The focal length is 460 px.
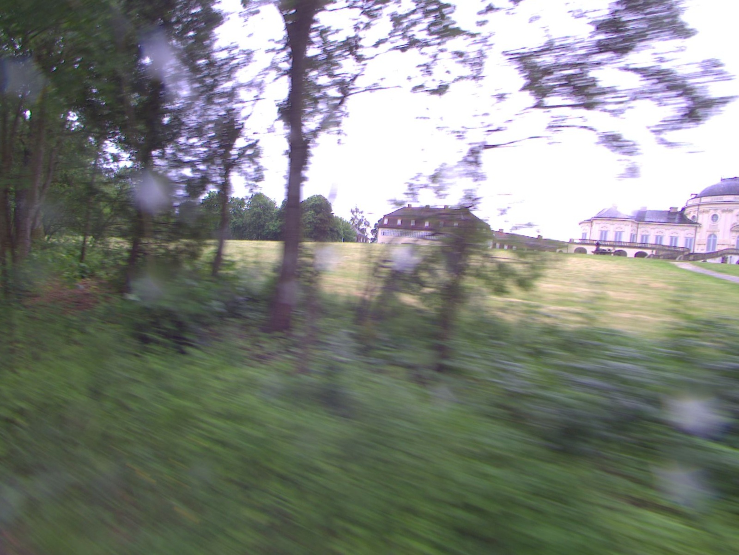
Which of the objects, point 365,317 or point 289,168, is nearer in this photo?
point 289,168

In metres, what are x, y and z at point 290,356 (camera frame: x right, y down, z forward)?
(-0.92, 0.88, 5.21)

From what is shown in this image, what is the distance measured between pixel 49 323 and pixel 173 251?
9.28 ft

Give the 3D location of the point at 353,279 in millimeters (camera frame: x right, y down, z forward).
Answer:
(-559, 71, 15041)

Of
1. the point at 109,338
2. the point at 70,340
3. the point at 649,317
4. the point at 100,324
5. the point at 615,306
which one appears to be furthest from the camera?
the point at 615,306

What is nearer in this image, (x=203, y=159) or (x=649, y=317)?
(x=203, y=159)

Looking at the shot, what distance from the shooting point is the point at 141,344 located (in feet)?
15.2

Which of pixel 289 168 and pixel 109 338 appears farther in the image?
pixel 289 168

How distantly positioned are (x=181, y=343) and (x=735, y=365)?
194 inches

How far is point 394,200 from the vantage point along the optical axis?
24.6ft

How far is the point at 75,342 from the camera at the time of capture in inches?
202

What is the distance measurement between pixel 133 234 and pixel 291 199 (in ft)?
11.3

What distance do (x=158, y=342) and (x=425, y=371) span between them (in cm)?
273

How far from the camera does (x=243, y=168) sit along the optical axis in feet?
26.6

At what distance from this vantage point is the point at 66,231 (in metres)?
17.5

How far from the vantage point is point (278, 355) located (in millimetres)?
5219

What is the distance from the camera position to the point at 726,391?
4098 millimetres

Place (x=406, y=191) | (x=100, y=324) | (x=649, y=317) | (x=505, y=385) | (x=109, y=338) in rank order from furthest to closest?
1. (x=649, y=317)
2. (x=406, y=191)
3. (x=100, y=324)
4. (x=109, y=338)
5. (x=505, y=385)

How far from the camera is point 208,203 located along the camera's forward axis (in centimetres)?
835

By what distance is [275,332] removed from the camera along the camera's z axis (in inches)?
220

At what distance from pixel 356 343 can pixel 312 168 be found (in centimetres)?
222

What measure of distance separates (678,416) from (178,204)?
7.37 metres

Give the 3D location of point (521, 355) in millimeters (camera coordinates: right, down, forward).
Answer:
(1512, 754, 4579)
